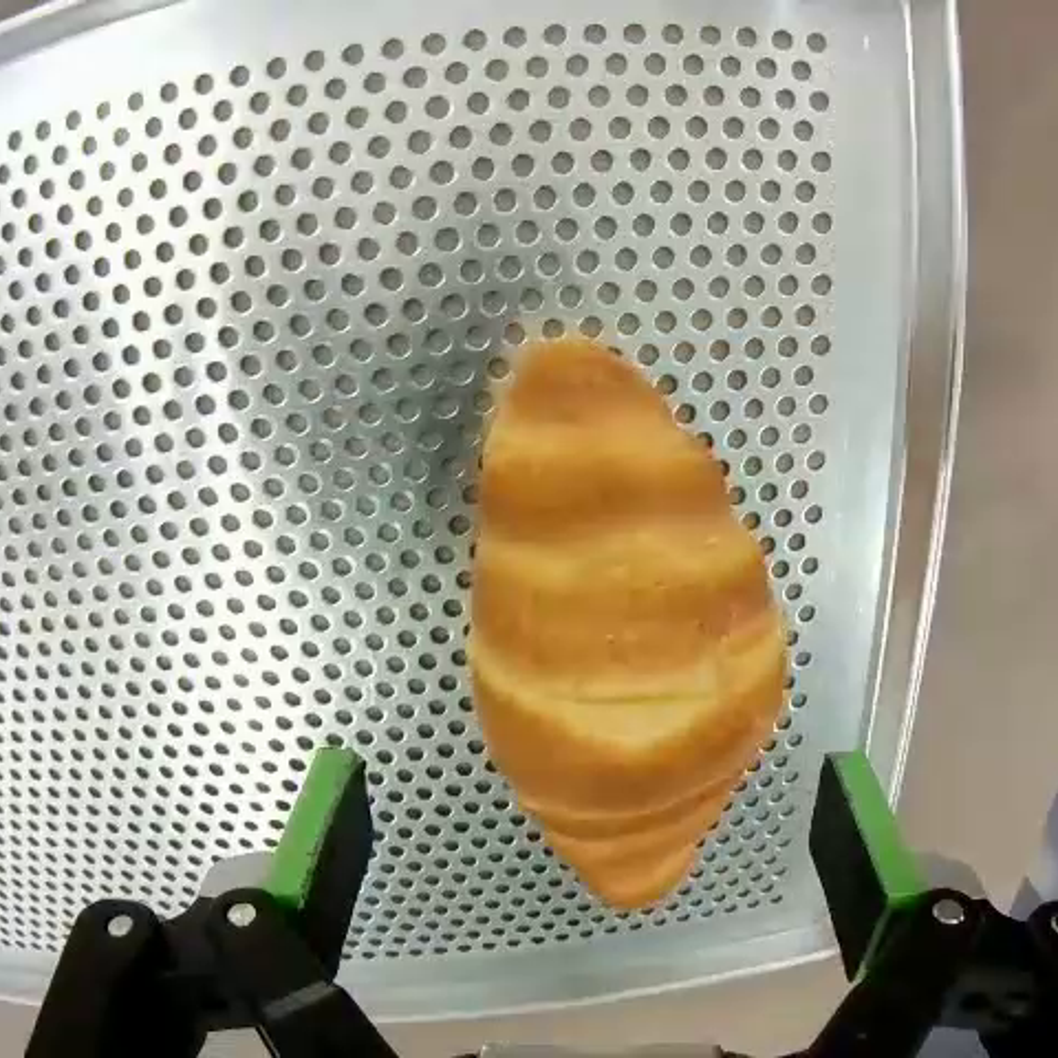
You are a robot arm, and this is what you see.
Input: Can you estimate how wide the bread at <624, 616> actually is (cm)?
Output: 6.3
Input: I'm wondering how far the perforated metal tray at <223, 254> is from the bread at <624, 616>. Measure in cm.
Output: 11.1
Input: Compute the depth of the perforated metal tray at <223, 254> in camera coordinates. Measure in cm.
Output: 14.7
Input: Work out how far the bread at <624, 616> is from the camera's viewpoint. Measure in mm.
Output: 144
